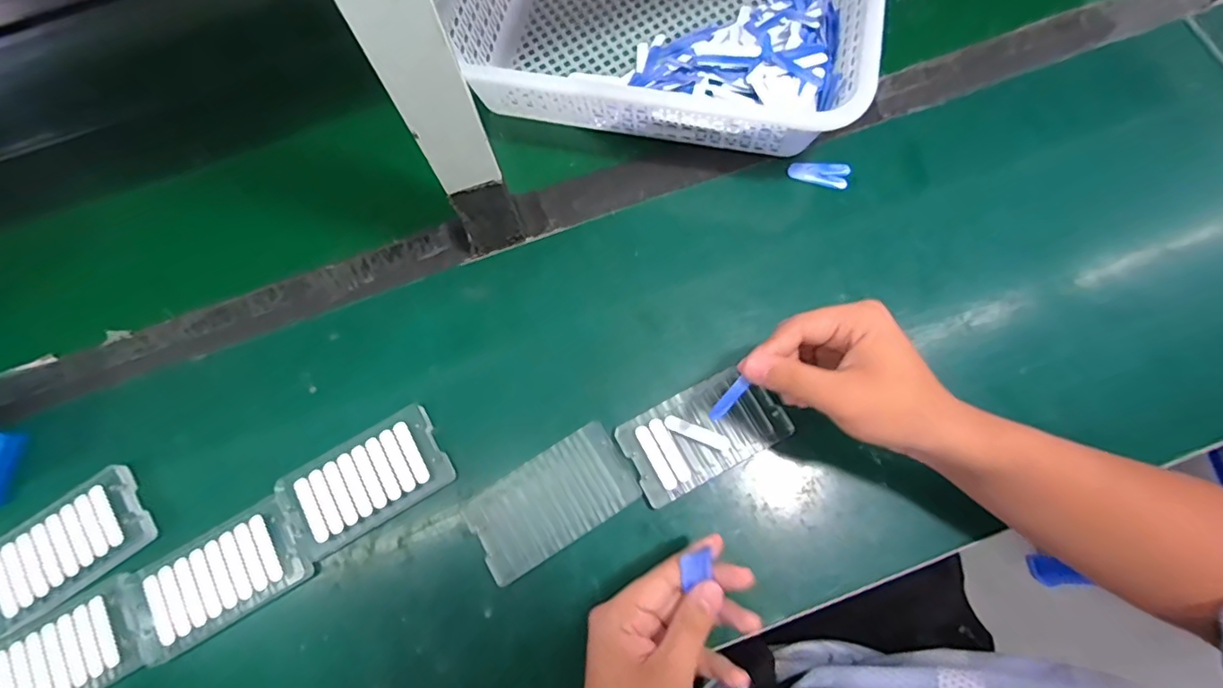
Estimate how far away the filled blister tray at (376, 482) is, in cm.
41.4
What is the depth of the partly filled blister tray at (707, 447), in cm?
41.7
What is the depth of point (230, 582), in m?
0.393
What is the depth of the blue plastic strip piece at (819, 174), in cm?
47.8
